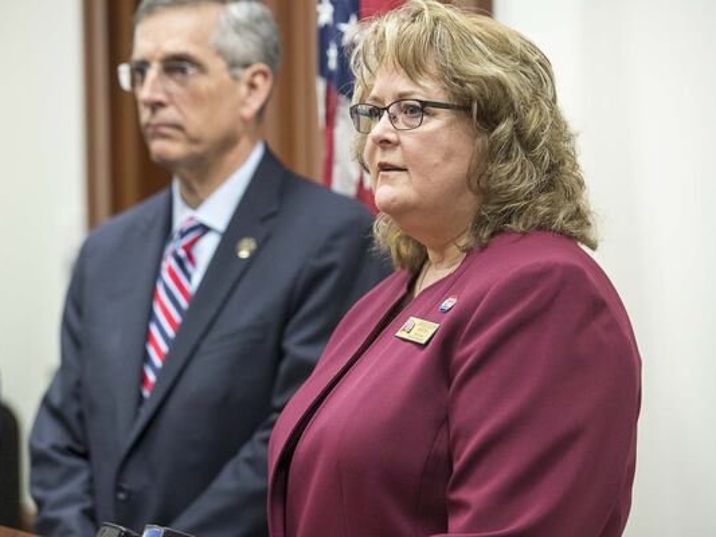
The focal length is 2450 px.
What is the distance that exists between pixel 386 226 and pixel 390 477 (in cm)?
104

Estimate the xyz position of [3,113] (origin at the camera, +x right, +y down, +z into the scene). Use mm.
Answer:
(-1376, -602, 9533)

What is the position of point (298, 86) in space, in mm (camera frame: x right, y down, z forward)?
(-195, -600, 8095)

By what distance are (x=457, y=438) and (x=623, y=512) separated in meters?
0.30

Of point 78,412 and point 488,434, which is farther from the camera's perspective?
point 78,412

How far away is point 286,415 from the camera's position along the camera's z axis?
4.44 metres

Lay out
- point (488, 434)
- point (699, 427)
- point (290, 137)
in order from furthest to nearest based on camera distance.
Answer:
1. point (290, 137)
2. point (699, 427)
3. point (488, 434)

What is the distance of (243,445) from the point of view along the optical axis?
223 inches

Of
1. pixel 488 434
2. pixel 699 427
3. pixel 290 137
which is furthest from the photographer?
pixel 290 137

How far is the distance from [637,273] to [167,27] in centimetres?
154

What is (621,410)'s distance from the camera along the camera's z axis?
3.58 metres

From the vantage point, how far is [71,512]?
5864 millimetres

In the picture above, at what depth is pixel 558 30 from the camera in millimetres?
5923

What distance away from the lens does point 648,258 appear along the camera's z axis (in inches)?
220

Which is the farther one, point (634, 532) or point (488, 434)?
point (634, 532)

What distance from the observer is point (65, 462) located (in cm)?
610

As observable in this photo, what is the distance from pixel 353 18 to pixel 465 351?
2.85 m

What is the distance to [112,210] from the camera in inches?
348

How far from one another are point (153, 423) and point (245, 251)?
1.62 feet

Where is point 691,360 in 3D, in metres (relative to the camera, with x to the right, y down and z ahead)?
(0.74, 0.20, 5.43)

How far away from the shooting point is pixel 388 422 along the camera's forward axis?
3777 millimetres

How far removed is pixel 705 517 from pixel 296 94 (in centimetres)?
311
